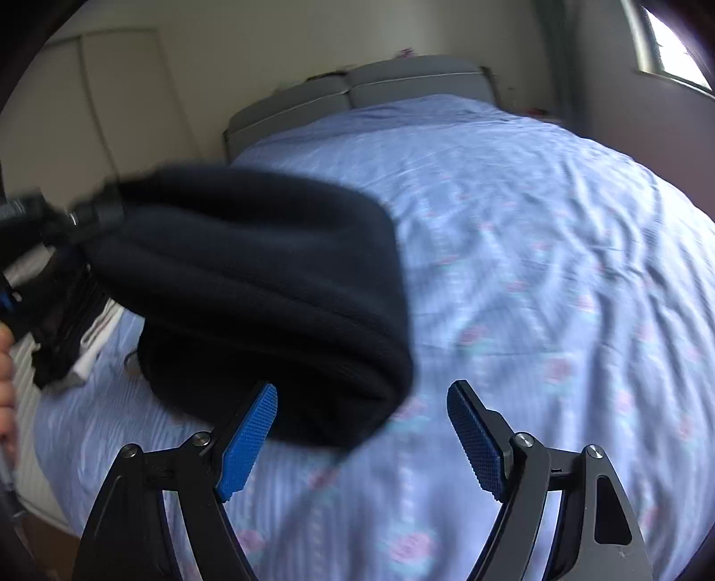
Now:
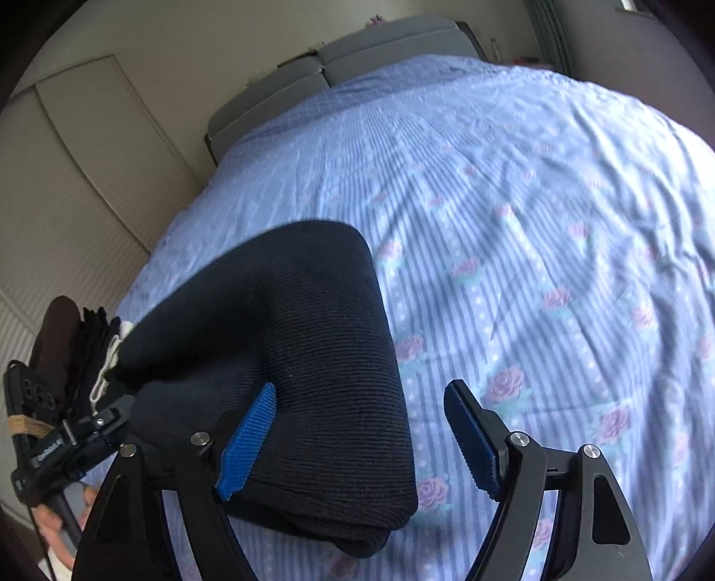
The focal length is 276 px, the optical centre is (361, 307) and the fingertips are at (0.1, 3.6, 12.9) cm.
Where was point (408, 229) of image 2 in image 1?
[407, 231]
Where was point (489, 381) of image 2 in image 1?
[457, 332]
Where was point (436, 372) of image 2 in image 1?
[415, 324]
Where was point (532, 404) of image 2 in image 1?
[493, 349]
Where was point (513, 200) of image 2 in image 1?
[493, 220]
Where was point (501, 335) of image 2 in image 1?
[473, 305]
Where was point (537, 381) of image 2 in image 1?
[499, 335]
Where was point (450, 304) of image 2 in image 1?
[431, 282]
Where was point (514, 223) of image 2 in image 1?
[491, 235]
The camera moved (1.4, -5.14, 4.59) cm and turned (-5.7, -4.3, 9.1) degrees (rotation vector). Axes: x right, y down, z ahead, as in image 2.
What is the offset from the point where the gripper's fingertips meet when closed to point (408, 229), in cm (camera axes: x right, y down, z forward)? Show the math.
In image 1: (407, 231)
Lens distortion: small
With the camera's turn undone = (407, 231) rotated by (5.7, 4.3, -9.1) degrees = (415, 191)
Disparity in y = 191 - 229 = -38 px
Pixels from centre = 191 - 307 = -116 px
Depth = (focal length * move down - pixels from centre * move ahead) / disparity = (276 * (-5.14) - (-116) * 4.59) / (-38) = (-1418.64 - (-532.44)) / (-38) = -886.2 / (-38) = 23.3 cm
Right of the camera ~ 4.2 cm
Down from the camera ~ -6.9 cm
From the fingertips = (right, down, depth) - fingertips = (4.2, -6.9, 23.3) - (0.1, 3.6, 12.9) = (4.1, -10.5, 10.4) cm
Would the fingertips close on that exact spot? no
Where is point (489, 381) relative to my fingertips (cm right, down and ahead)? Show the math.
In image 1: (457, 332)
Lens distortion: large, but it has little effect on this depth
With the camera's turn undone = (457, 332) rotated by (5.7, 4.3, -9.1) degrees = (481, 287)
Disparity in y = 287 - 381 = -94 px
Pixels from centre = 287 - 307 = -20 px
Depth = (focal length * move down - pixels from centre * move ahead) / disparity = (276 * (-5.14) - (-20) * 4.59) / (-94) = (-1418.64 - (-91.8)) / (-94) = -1326.84 / (-94) = 14.1 cm
Right of the camera ~ 7.3 cm
Down from the camera ~ 4.2 cm
From the fingertips = (right, down, depth) - fingertips = (7.3, 4.2, 14.1) - (0.1, 3.6, 12.9) = (7.2, 0.6, 1.2) cm
Would the fingertips close on that exact spot? no
